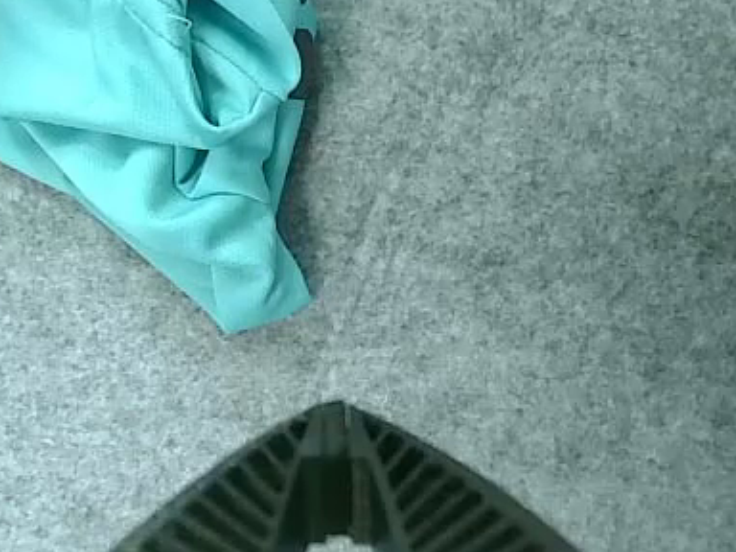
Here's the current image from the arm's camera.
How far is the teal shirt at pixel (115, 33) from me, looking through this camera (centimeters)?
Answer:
23.5 centimeters
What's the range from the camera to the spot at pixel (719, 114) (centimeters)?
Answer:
26.3 centimeters
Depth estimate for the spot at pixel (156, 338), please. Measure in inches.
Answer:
10.8 inches
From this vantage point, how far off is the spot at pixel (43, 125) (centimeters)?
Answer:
25.1 centimeters
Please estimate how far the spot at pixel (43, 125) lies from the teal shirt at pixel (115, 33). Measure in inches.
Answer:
1.5 inches
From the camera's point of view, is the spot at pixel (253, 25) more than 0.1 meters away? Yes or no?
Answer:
yes
